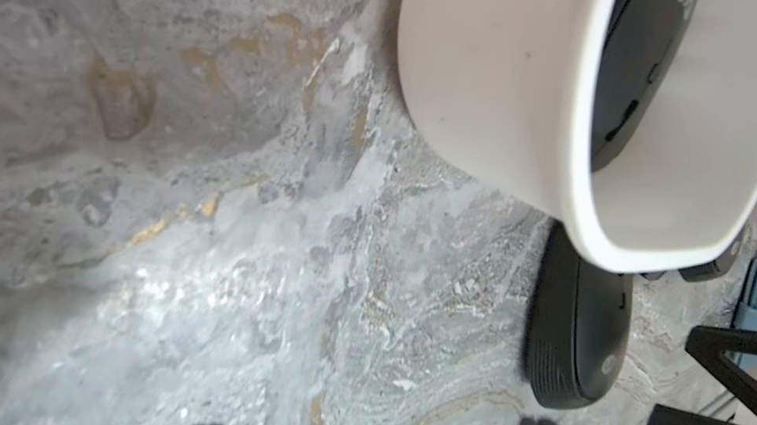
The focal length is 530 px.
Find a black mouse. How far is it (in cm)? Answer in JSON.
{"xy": [579, 305], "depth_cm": 21.9}
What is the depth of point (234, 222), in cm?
12.9
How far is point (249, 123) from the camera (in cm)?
12.6
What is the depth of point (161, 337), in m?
0.123
